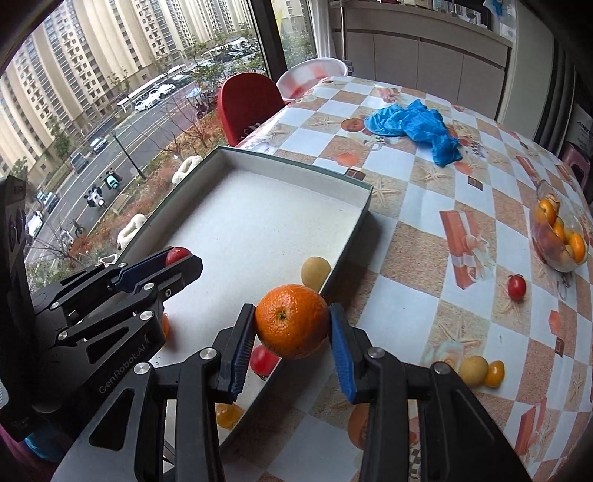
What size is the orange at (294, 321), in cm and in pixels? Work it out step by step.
Physical size ≈ 3.5 cm
Edges: (255, 321), (328, 321)
Size in pixels = 328 - 255 = 73 px
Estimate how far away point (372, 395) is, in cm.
6.2
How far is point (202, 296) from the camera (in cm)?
20.2
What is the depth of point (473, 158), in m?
0.246
